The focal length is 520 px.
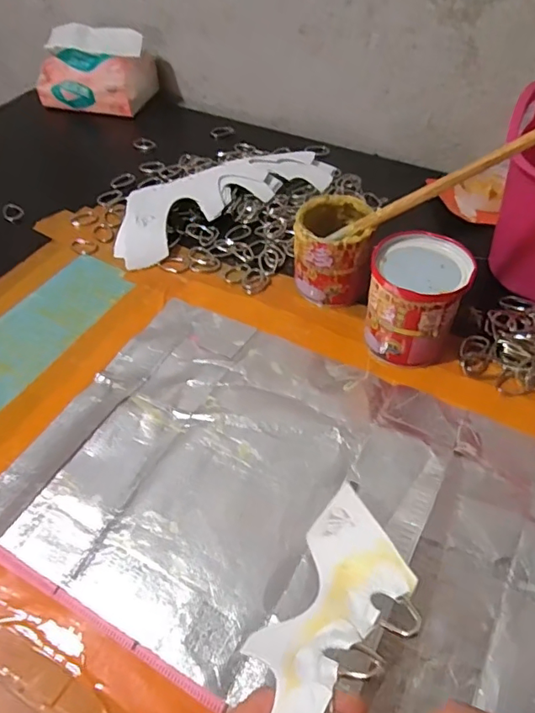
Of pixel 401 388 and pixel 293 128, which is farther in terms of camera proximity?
pixel 293 128

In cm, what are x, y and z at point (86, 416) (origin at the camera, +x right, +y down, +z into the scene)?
(-12.9, 4.3, 37.2)

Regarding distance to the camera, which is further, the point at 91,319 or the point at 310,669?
the point at 91,319

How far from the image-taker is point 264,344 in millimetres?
419

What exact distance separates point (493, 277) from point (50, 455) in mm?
388

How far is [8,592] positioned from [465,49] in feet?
1.922

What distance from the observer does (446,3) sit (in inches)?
19.30

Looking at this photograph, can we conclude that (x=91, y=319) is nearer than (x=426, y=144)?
Yes

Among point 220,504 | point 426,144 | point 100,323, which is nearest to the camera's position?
point 220,504

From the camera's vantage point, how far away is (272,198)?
53.1cm

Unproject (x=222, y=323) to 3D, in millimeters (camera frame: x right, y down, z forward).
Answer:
(-37, -28, 435)

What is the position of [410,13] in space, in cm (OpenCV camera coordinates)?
(13.9, -33.6, 51.2)

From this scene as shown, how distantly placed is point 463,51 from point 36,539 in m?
0.557

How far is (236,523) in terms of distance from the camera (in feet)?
1.062

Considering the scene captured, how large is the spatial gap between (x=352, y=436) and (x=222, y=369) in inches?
4.40

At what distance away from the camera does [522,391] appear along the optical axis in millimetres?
383

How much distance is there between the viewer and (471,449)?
1.158 ft

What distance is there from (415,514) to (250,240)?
0.298 meters

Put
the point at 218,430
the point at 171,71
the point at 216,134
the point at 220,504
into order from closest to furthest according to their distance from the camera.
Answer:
the point at 220,504 < the point at 218,430 < the point at 216,134 < the point at 171,71

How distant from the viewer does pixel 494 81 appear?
506 mm

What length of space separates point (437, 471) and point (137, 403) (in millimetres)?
212

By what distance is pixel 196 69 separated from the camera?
68.5cm

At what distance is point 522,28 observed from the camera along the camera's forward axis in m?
0.468
